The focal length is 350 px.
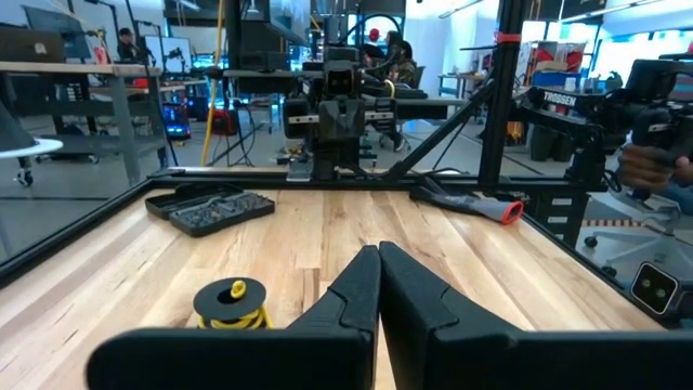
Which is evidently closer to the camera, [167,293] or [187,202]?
[167,293]

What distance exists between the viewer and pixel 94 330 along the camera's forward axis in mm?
339

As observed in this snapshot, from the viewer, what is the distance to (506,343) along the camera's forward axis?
39mm

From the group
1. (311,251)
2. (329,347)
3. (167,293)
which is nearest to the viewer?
(329,347)

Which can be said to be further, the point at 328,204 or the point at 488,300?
the point at 328,204

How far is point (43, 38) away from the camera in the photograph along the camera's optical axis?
2532 mm

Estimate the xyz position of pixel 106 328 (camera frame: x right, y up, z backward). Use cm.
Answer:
(-24.0, -12.9, -34.2)

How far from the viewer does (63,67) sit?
2.426 metres

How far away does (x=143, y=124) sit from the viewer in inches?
128.69

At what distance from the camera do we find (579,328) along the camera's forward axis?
1.194 feet

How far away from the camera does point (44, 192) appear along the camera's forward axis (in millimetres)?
2959

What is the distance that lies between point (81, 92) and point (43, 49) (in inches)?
29.55

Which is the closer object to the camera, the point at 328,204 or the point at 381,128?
the point at 381,128

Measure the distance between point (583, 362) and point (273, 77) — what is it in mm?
1101

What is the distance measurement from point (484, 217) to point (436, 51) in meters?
4.959

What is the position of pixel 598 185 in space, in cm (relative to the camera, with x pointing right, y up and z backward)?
(56.8, 2.8, -79.3)

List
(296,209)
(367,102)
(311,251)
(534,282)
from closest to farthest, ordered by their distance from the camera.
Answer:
(534,282) → (311,251) → (367,102) → (296,209)

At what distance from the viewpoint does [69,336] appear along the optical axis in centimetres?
33.1

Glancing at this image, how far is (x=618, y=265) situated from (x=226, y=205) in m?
2.134

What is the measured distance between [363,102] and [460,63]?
505.0cm

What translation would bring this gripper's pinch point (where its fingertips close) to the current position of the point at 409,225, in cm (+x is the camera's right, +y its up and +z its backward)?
(9.3, -2.8, -49.3)

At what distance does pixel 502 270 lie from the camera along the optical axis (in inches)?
18.51

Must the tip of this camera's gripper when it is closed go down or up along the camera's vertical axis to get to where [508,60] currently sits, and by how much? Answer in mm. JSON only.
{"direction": "up", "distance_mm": 292}

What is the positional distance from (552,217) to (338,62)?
0.600 m

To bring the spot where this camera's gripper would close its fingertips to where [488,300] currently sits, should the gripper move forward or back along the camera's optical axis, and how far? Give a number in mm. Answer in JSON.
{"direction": "forward", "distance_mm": 297}

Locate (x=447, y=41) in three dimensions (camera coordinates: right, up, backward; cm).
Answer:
(140.4, 223.5, -498.5)

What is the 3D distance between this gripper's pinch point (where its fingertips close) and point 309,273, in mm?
356
